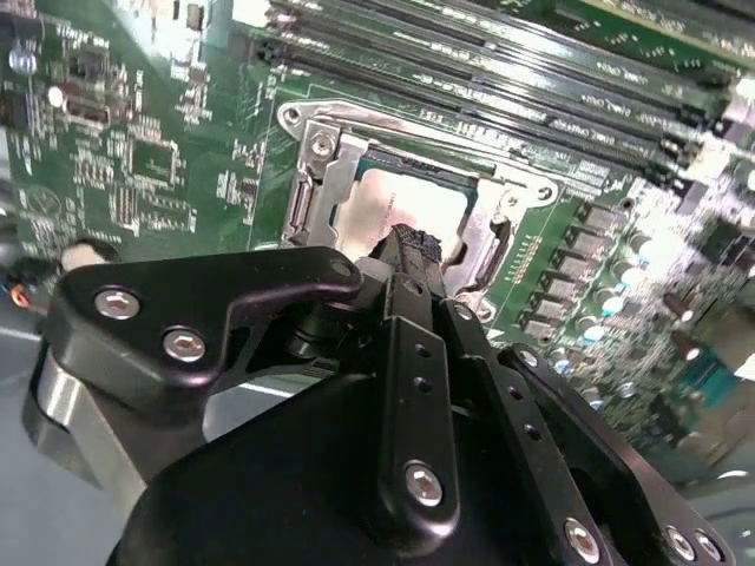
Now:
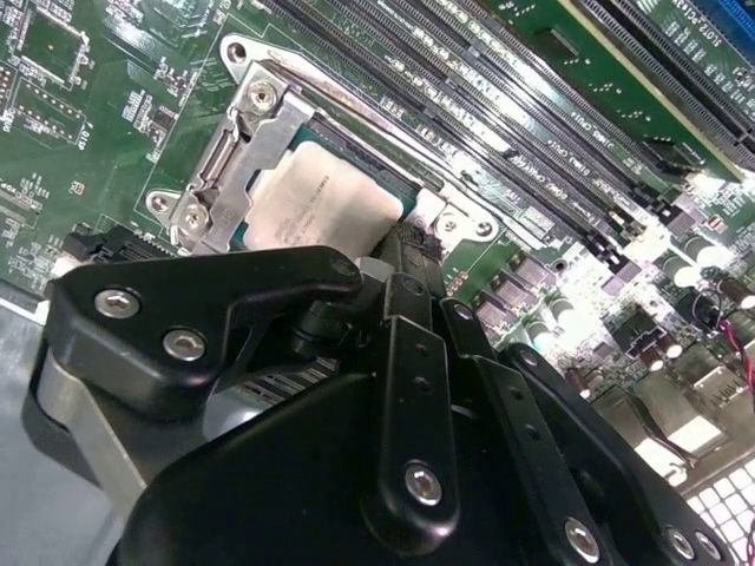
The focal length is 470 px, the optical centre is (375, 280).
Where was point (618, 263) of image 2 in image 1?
[683, 187]
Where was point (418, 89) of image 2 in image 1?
[449, 93]
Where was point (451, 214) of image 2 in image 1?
[510, 190]
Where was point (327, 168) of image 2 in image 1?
[391, 185]
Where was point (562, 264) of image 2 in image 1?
[628, 202]
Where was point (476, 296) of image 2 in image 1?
[554, 254]
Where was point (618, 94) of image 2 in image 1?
[636, 41]
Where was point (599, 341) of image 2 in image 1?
[688, 261]
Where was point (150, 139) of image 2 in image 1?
[242, 207]
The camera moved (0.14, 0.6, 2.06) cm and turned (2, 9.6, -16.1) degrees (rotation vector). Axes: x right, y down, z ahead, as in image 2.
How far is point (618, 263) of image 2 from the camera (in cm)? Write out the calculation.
Same point in image 1: (683, 187)
Lens distortion: small
Corrected for the turn = (683, 187) rotated by (-2, -9.6, 16.1) degrees = (591, 282)
Disparity in x = 591 - 618 = -27 px
Pixels from centre = 591 - 375 = 216 px
Depth = (focal length * move right - pixels from centre * move ahead) / disparity = (470 * 0.14 - 216 * 2.06) / (-27) = (65.8 - 444.96) / (-27) = -379.16 / (-27) = 14.0 cm
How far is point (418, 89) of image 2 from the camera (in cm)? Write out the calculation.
Same point in image 1: (449, 93)
Lens distortion: small
Corrected for the turn = (449, 93) rotated by (-2, -9.6, 16.1) degrees = (415, 131)
Disparity in y = 131 - 89 = 42 px
Pixels from centre = 131 - 280 = -149 px
Depth = (focal length * move down - pixels from centre * move ahead) / disparity = (470 * 0.6 - (-149) * 2.06) / 42 = (282 - (-306.94)) / 42 = 588.94 / 42 = 14.0 cm
